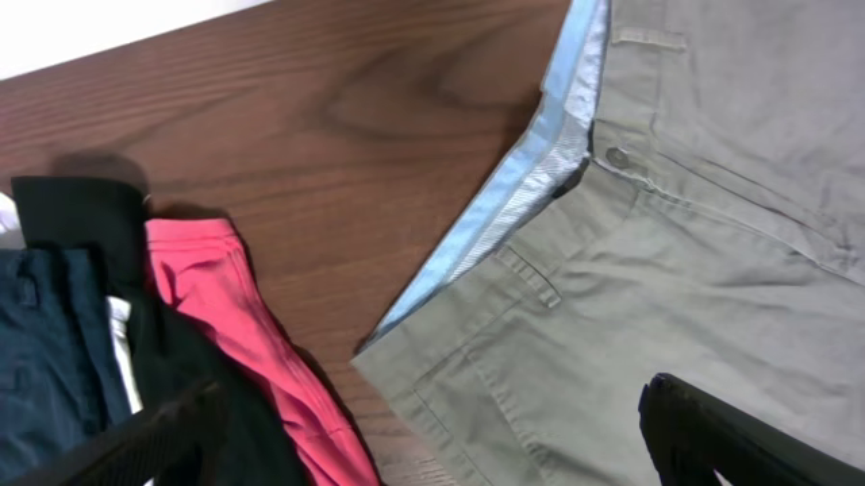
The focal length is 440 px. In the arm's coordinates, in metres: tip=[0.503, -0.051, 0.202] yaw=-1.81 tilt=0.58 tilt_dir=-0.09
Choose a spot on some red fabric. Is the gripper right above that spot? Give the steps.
Red fabric: pixel (203, 274)
Where the gripper would land: (462, 328)
Gap right in the picture ≈ -0.182 m
Gap up in the picture ≈ 0.035 m
Picture right, in the arm's axes = (cos(yaw), sin(yaw)) = (cos(-1.81), sin(-1.81)) = (-0.237, -0.972)
Picture up, in the arm's axes = (-sin(yaw), cos(yaw)) = (0.972, -0.237)
Move = gap right × picture right + gap up × picture up = -0.182 × (-0.237, -0.972) + 0.035 × (0.972, -0.237) = (0.077, 0.169) m
Goal = tip + move = (0.503, -0.051) + (0.077, 0.169) = (0.580, 0.118) m
Distance to move = √(0.077² + 0.169²) = 0.186 m
Lined up (within 0.02 m)? 0.186 ≥ 0.02, so no
